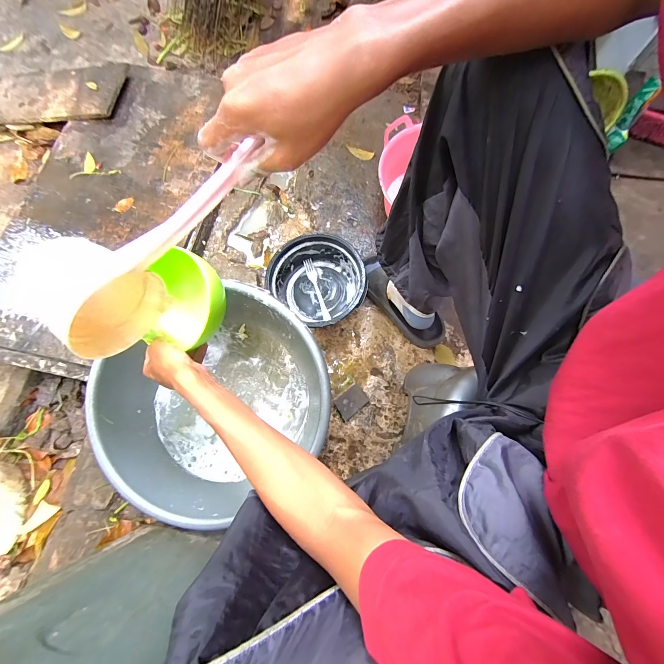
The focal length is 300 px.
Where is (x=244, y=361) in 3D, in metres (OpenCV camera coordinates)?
(-0.204, 0.067, 0.701)

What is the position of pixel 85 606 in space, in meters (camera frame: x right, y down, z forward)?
(-0.254, 0.283, 0.312)

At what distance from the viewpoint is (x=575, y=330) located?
0.34 m

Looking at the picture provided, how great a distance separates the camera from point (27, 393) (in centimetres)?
74.1

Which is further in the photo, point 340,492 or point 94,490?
point 94,490

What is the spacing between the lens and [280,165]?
0.795ft

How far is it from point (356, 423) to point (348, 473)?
0.11m

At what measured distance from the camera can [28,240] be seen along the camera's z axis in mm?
744

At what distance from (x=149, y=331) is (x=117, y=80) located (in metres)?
0.87

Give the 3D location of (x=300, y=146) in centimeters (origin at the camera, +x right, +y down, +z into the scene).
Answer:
(-2.4, -13.9, 22.7)

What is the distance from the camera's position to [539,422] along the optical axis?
13.84 inches

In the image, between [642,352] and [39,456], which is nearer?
[642,352]

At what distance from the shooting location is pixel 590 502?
19.6cm

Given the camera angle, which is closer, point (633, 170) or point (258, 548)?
point (258, 548)

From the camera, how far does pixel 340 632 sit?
0.714 ft

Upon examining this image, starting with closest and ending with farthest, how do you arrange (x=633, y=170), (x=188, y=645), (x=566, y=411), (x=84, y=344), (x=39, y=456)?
(x=188, y=645), (x=566, y=411), (x=84, y=344), (x=39, y=456), (x=633, y=170)

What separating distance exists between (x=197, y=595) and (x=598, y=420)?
1.166 ft

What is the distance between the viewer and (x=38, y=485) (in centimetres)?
72.7

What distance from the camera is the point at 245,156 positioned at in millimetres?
255

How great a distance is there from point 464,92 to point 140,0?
4.539 feet

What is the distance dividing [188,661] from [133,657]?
0.481ft

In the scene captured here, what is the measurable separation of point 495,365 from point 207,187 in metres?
0.39

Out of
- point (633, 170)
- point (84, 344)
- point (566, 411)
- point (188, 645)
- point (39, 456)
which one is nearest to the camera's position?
point (188, 645)
